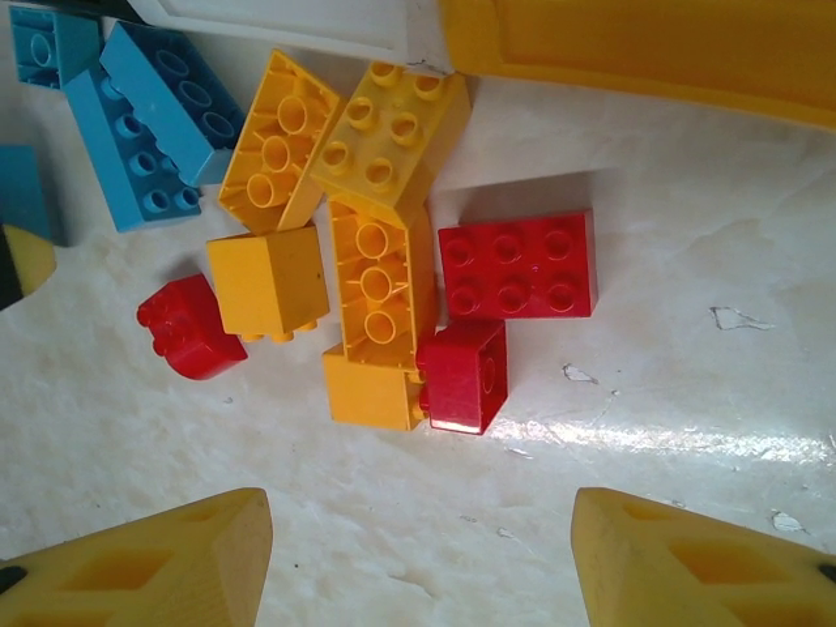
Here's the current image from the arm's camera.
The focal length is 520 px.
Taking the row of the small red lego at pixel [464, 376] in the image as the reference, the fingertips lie below it.
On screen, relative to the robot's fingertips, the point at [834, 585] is lower.
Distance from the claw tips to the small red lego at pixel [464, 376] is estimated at 7.9 centimetres.
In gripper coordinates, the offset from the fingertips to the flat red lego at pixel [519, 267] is 3.2 centimetres right, 1.6 centimetres up and 8.6 centimetres forward.
